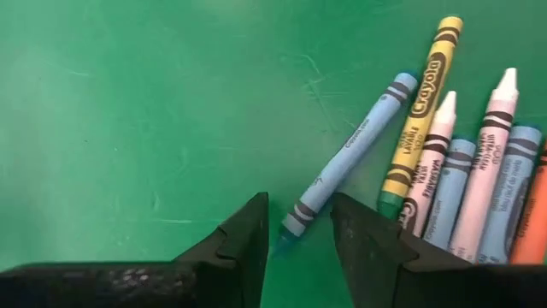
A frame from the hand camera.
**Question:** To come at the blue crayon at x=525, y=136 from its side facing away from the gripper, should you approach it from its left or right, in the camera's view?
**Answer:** Right.

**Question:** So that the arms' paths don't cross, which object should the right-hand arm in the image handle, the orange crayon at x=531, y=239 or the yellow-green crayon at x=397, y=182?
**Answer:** The orange crayon.

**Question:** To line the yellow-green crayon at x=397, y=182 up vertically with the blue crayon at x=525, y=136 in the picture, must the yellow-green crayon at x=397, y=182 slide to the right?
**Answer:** Yes.

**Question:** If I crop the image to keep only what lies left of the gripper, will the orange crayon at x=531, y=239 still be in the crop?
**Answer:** No.

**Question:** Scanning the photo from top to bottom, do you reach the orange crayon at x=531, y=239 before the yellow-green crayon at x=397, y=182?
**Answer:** No.

